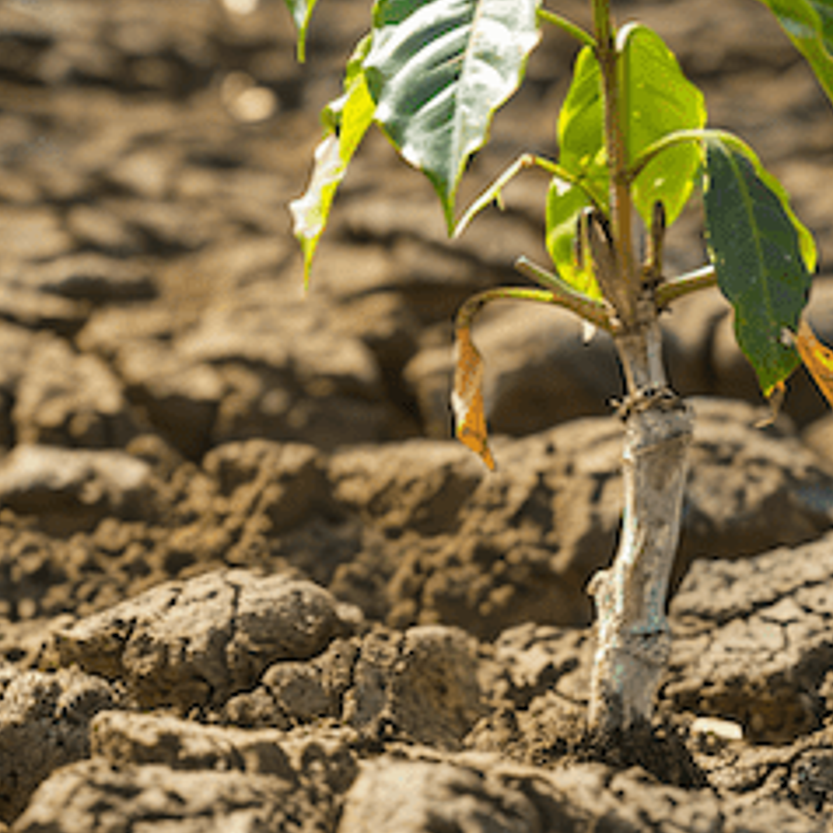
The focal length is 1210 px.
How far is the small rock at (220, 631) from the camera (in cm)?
146.2
